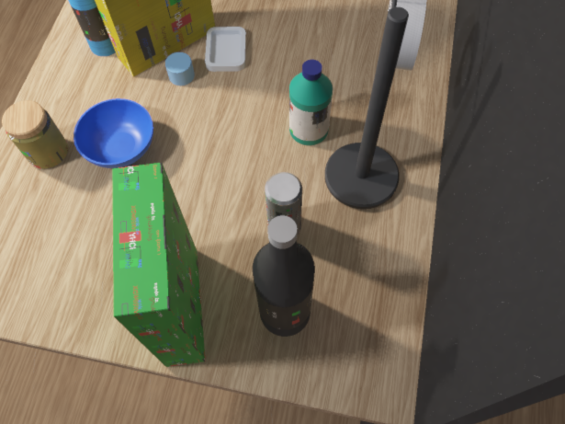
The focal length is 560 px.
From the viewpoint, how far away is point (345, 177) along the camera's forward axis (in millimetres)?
930

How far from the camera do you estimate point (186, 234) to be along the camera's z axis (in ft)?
2.560

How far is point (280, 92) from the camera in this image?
1025 mm

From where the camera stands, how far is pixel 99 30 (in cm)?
101.0

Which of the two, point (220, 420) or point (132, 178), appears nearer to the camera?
point (132, 178)

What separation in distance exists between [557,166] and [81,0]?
821mm

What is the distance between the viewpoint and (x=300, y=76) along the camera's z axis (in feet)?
2.834

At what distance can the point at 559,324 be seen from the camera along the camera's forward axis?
36.2 cm

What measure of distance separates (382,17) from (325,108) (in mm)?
326

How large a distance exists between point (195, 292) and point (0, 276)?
0.326m

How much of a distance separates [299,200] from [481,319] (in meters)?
0.327

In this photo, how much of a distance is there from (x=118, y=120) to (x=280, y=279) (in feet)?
1.669

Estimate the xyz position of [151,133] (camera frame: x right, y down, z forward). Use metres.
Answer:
(-0.218, -0.129, 0.932)

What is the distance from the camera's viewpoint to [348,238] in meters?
0.896

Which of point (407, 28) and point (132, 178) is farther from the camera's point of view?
point (407, 28)

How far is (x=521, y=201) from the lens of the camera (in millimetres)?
485

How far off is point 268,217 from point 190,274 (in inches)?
5.88

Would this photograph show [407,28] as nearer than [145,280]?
No

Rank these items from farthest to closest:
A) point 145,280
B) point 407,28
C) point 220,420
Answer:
point 220,420
point 407,28
point 145,280

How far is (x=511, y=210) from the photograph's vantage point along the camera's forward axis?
1.670 ft

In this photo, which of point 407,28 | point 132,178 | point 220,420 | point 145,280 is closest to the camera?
point 145,280

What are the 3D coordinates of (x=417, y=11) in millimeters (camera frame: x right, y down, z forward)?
(188, -279, 786)

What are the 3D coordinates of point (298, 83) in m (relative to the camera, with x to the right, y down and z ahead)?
(0.024, -0.198, 0.868)
